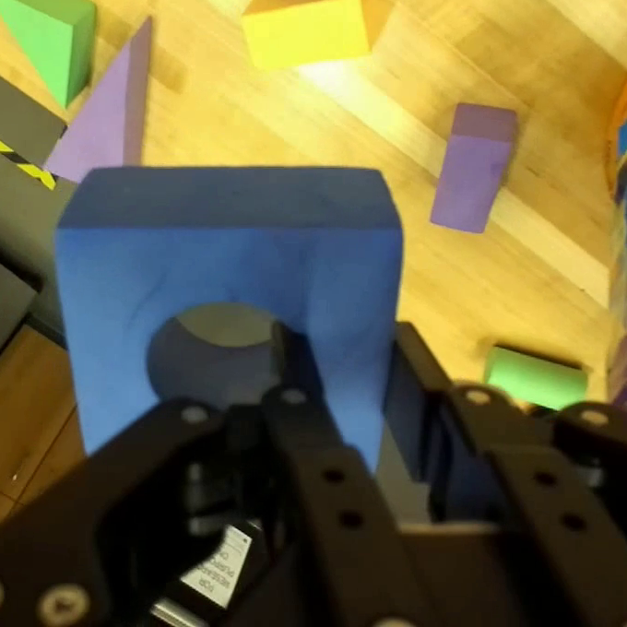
Prompt: Not the length, the width: how wide is the purple block at (480, 144)? Give it in m. Round it. Answer in JSON.
Response: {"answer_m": 0.04}

Prompt: How long does the purple block at (480, 144) measure from end to end? Give it in m. Round it. Answer in JSON.
Response: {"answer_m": 0.08}

Prompt: Which has the lower depth value, the green triangle at (46, 15) or the blue block at (182, 238)? Answer in JSON.
Response: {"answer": "blue block"}

Prompt: For this image, determine the depth of the purple block at (480, 144). Give it in m. Round it. Answer in JSON.
Response: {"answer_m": 0.42}

